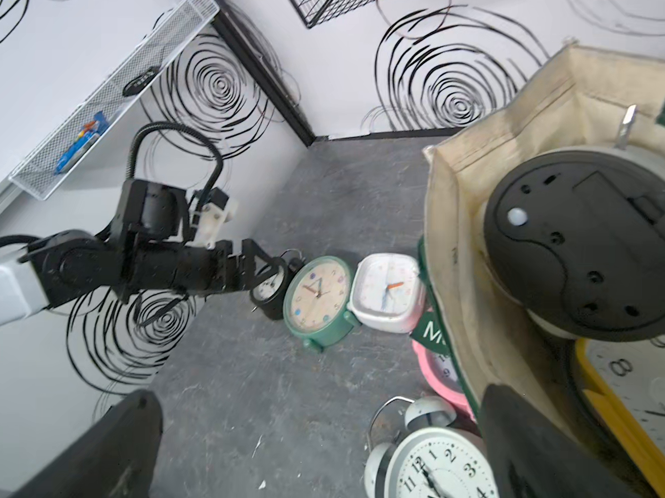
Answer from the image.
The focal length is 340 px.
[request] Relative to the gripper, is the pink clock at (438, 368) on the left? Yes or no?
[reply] no
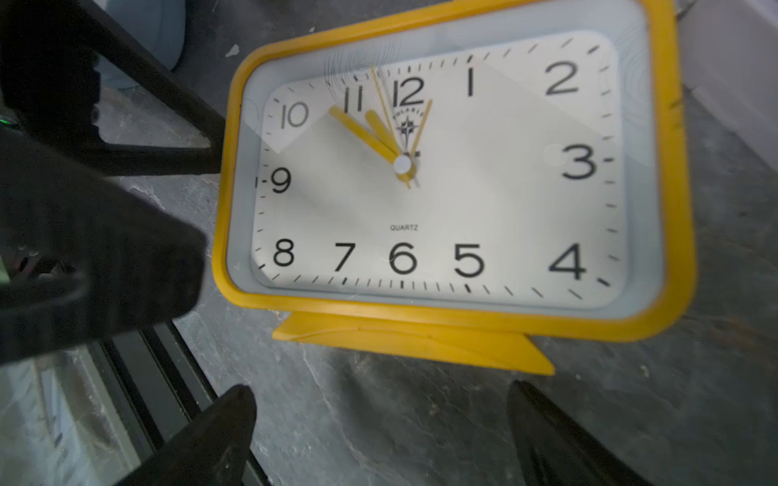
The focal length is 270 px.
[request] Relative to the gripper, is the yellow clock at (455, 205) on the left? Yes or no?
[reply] no
